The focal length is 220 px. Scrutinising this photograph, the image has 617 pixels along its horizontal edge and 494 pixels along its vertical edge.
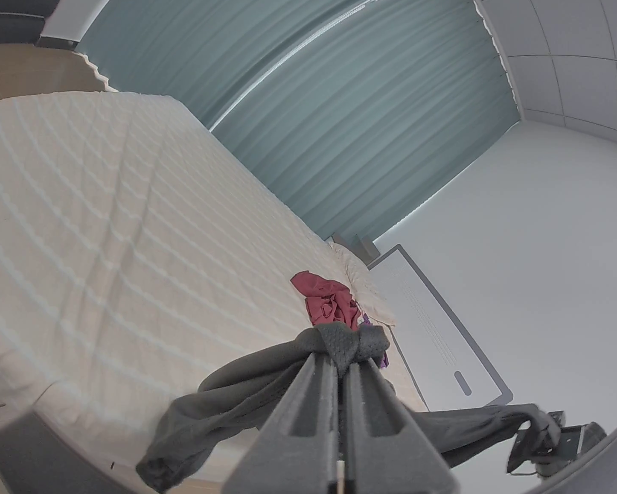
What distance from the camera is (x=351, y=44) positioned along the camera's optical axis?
1241mm

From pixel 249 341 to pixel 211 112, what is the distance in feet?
5.396

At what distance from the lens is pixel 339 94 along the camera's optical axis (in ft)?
4.767

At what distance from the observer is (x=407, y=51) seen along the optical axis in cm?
126.5

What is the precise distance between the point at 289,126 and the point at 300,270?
1.151 meters

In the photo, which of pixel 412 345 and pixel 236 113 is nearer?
pixel 412 345

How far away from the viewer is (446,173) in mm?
1877

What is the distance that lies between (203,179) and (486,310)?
5.440 feet

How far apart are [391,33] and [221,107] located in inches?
56.58

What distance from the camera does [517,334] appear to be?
83.9cm

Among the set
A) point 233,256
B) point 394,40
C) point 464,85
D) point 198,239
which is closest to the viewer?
point 198,239

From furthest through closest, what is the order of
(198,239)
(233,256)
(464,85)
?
(464,85) → (233,256) → (198,239)

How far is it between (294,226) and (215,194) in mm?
644

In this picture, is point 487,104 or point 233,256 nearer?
point 233,256

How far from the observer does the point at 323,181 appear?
6.023 feet

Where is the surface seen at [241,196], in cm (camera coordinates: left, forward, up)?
(33.3, 106.7, 24.7)

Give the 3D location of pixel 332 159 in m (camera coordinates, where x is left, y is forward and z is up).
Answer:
(-0.185, 1.735, 0.725)

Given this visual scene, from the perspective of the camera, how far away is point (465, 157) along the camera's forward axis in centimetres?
178.9

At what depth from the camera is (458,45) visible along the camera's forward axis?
3.926 ft

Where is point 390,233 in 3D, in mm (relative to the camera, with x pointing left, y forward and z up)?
(-815, 2114, 130)

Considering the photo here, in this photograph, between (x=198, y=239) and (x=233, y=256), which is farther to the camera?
(x=233, y=256)

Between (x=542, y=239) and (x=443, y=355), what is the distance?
1014mm

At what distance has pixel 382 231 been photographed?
219.2 cm
